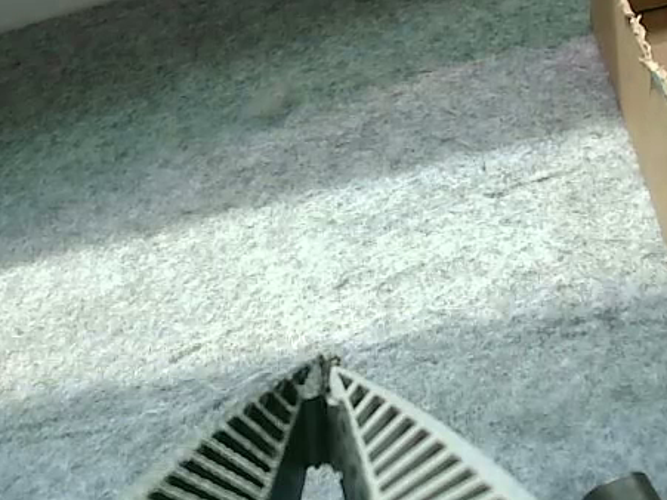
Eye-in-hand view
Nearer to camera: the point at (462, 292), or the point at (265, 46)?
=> point at (462, 292)
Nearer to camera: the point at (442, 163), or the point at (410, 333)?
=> point at (410, 333)
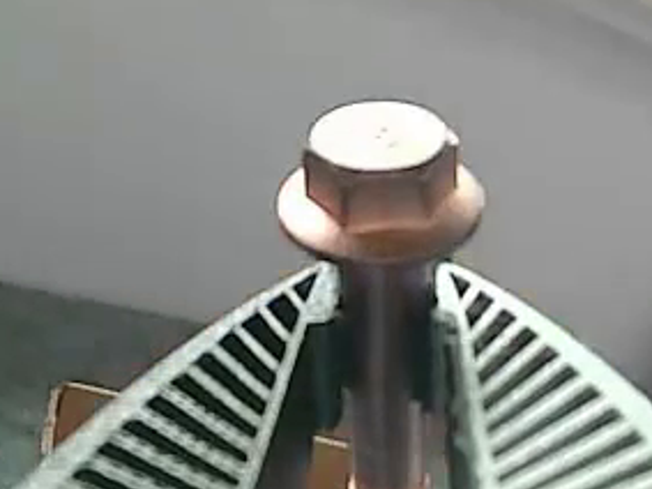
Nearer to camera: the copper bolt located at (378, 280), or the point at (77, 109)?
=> copper bolt located at (378, 280)
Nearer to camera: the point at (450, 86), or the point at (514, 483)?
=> point at (514, 483)
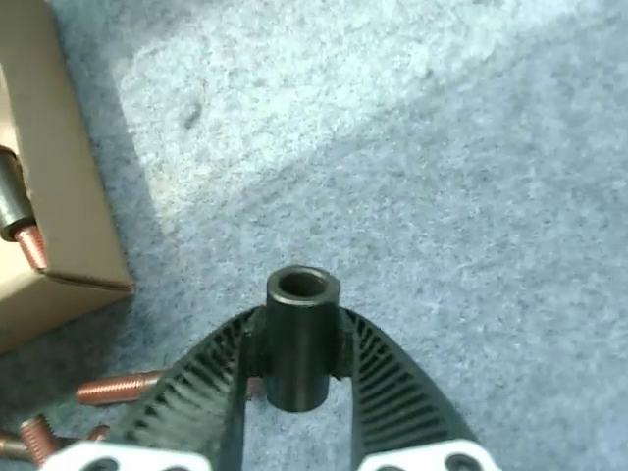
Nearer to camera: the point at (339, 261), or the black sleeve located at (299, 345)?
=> black sleeve located at (299, 345)
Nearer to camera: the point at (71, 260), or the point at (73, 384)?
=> point at (71, 260)
